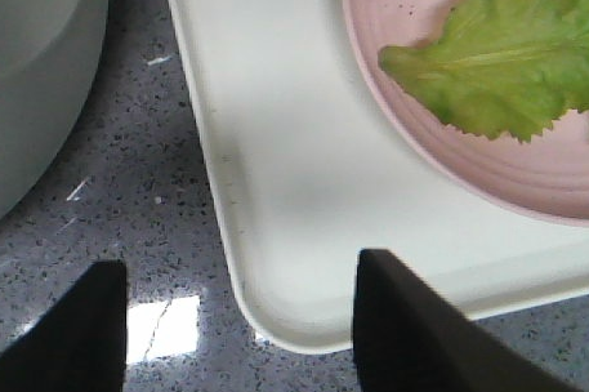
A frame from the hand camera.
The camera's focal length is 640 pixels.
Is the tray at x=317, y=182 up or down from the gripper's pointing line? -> Down
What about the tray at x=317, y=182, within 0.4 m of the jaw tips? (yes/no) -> Yes
